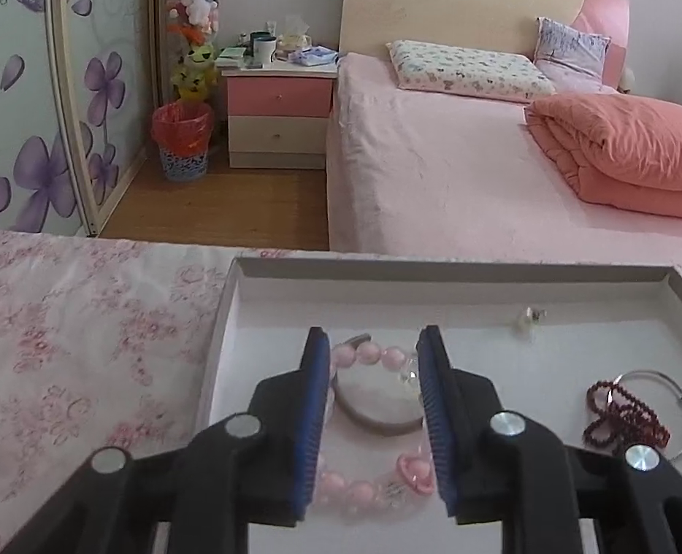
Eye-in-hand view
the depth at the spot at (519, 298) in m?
roughly 0.287 m
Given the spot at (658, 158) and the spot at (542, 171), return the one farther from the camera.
the spot at (542, 171)
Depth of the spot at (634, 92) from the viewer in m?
roughly 2.041 m
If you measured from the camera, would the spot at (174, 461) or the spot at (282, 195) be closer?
the spot at (174, 461)
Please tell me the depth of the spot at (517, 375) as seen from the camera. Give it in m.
roughly 0.249 m
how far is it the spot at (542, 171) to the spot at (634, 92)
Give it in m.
roughly 1.611 m
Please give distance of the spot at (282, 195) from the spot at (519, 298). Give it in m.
roughly 1.584 m
